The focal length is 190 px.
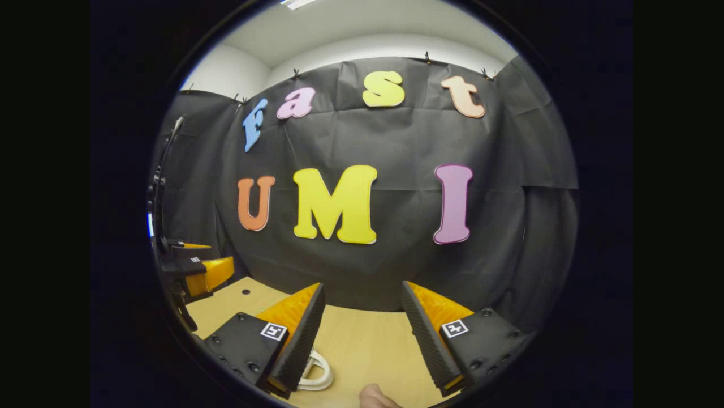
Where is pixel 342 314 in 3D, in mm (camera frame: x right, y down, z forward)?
(-76, 441, 688)

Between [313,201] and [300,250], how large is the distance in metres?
0.239

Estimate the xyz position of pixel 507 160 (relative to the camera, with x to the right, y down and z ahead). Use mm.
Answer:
(604, -285, 547)

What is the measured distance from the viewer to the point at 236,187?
84.1cm

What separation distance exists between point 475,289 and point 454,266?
18.1 centimetres

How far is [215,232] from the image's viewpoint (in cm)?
88.6

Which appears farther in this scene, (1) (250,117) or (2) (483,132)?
(1) (250,117)

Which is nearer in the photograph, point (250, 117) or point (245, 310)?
point (245, 310)

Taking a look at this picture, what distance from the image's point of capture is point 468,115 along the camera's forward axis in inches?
21.08

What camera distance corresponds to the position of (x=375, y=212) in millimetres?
638

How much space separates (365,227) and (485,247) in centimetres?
47.8

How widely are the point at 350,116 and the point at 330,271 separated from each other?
704 mm

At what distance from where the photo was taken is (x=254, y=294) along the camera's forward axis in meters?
0.746

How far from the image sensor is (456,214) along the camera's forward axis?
0.586m

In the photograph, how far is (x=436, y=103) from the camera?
1.820 ft

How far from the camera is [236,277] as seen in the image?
87.0cm

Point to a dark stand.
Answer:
(161, 187)
